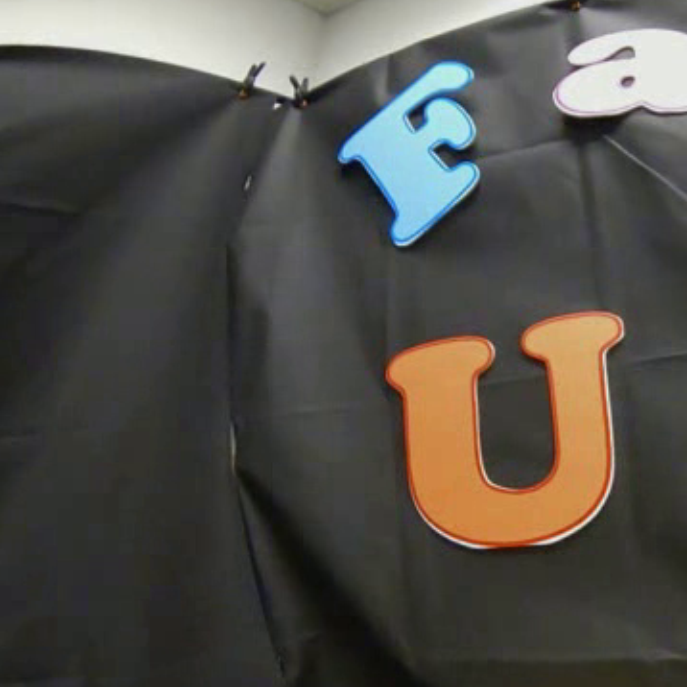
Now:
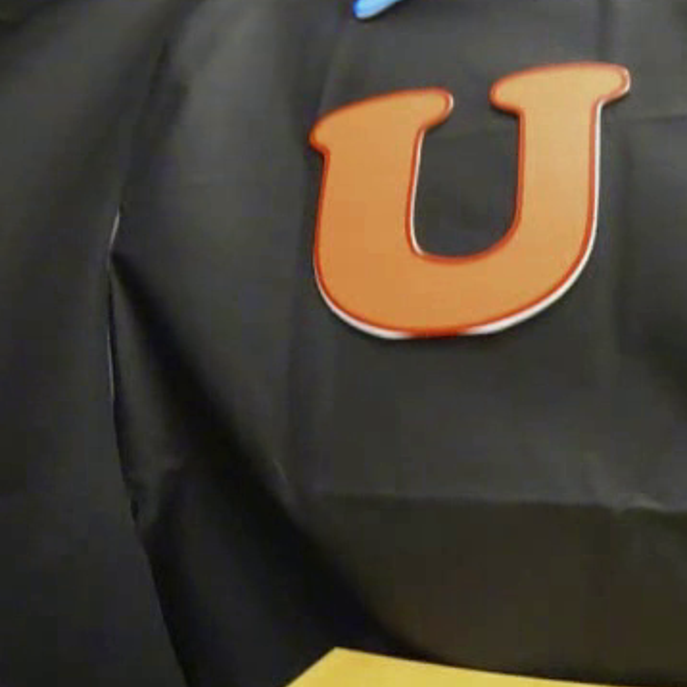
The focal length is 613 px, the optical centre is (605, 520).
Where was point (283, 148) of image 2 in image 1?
[363, 379]
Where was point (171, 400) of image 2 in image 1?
[305, 586]
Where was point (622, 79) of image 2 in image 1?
[617, 327]
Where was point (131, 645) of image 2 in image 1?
out of view
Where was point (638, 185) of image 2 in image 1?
[638, 419]
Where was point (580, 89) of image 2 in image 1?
[587, 338]
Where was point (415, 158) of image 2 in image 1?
[473, 402]
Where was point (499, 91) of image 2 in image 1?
[527, 340]
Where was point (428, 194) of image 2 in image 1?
[489, 435]
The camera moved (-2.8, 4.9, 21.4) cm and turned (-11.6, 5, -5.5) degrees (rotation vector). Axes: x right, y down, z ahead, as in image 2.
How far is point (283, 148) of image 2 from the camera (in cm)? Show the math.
In image 1: (363, 379)
Lens distortion: too large to triangulate
Estimated depth ≈ 44.4 cm
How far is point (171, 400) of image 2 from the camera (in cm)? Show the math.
In image 1: (305, 586)
Lens distortion: too large to triangulate
Estimated depth ≈ 49.3 cm
